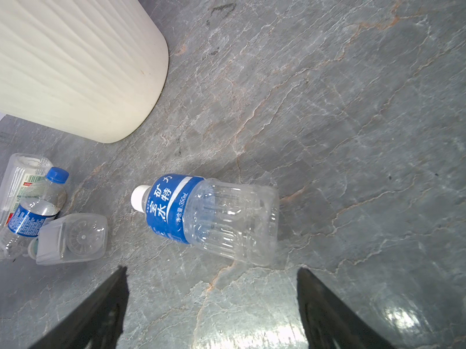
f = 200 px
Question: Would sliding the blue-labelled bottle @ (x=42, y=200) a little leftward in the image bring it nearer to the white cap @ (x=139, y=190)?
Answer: No

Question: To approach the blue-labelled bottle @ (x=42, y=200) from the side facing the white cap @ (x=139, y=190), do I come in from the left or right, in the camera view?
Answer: Right

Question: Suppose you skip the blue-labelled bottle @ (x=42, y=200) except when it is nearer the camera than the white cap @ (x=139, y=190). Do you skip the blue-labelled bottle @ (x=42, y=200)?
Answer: Yes

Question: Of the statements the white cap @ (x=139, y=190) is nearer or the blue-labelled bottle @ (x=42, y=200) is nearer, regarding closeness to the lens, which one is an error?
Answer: The blue-labelled bottle is nearer

